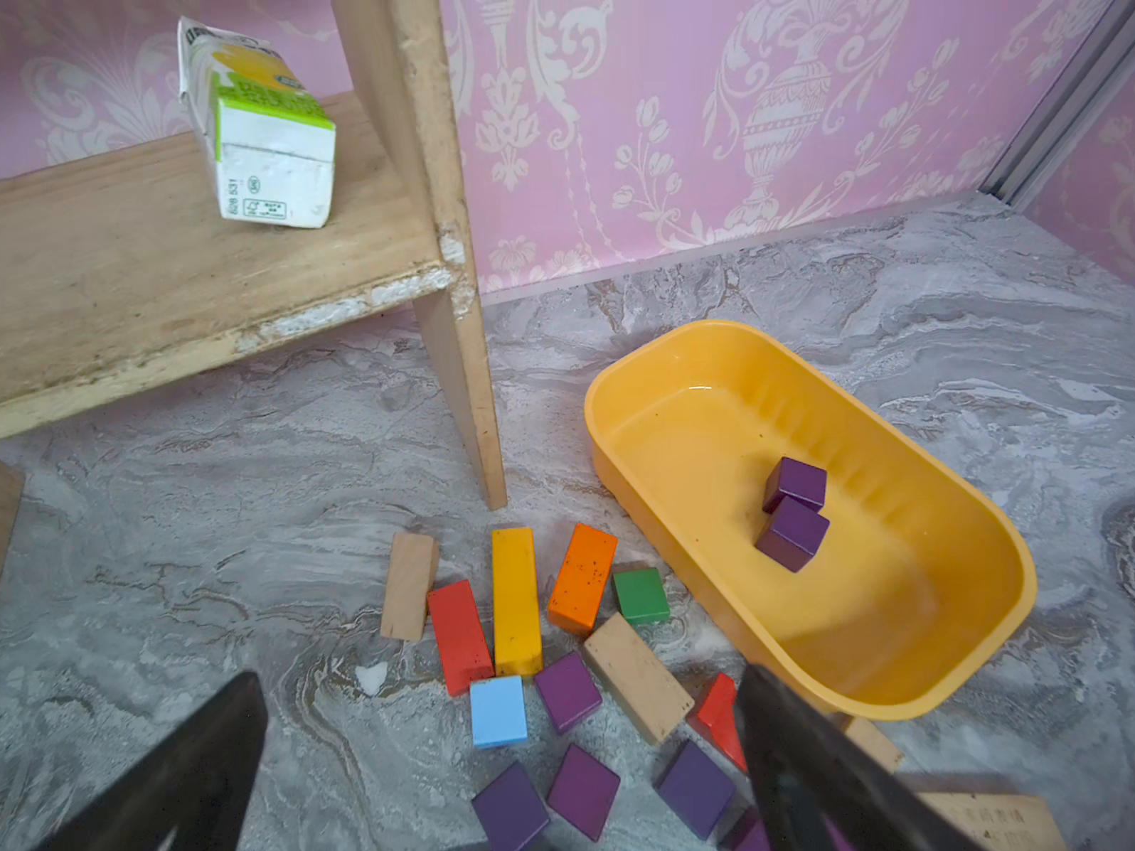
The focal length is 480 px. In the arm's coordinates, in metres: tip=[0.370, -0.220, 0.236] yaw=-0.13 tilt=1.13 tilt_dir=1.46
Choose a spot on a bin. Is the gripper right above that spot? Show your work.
Bin: pixel (918, 665)
Going straight down, the gripper lands at: (523, 769)
Gap right in the picture ≈ 0.216 m
Gap up in the picture ≈ 0.039 m
Picture right, in the arm's axes = (cos(yaw), sin(yaw)) = (cos(-0.13), sin(-0.13)) = (0.992, -0.130)
Picture up, in the arm's axes = (-sin(yaw), cos(yaw)) = (0.130, 0.992)
Move = gap right · picture right + gap up · picture up = 0.216 · (0.992, -0.130) + 0.039 · (0.130, 0.992) = (0.219, 0.011) m
Target = tip + move = (0.370, -0.220) + (0.219, 0.011) = (0.589, -0.209) m
Length of the move = √(0.219² + 0.011²) = 0.219 m
Lined up (within 0.02 m)? 0.219 ≥ 0.02, so no
